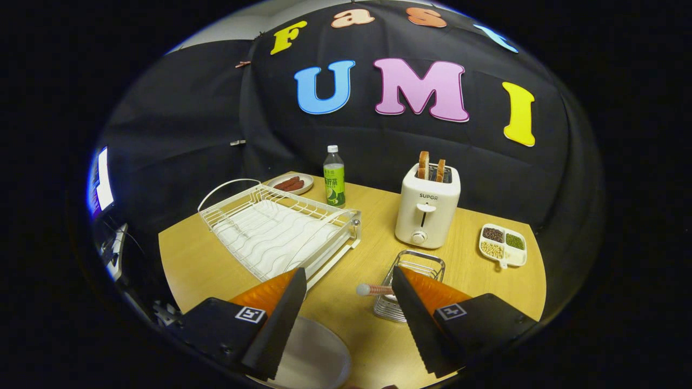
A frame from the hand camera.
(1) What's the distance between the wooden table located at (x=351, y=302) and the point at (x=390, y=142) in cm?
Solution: 60.4 cm
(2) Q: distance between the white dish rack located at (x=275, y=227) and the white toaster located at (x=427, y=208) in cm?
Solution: 36.8 cm
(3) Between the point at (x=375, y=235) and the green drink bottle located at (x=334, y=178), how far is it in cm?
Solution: 20.4 cm
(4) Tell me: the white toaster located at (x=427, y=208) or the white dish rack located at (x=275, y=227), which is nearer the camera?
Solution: the white toaster
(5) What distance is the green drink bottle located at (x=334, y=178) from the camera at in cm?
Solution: 47.4 cm
